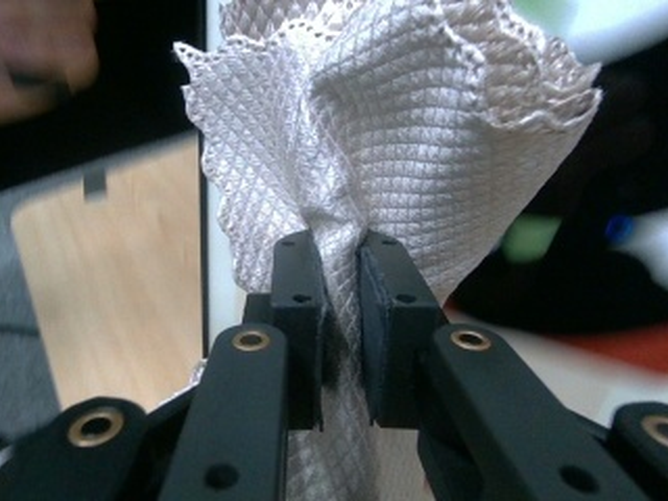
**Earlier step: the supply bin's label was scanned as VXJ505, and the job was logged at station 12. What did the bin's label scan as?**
The bin's label scanned as VXJ505.

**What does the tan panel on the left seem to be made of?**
It seems to be made of wood.

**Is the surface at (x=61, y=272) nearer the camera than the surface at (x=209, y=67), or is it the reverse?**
The surface at (x=209, y=67).

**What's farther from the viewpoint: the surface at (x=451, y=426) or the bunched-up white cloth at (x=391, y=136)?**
The bunched-up white cloth at (x=391, y=136).

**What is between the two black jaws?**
A whitish textured cloth

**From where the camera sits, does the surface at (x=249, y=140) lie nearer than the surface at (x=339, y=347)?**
Nope.

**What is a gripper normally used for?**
It is used for picking up and holding objects.

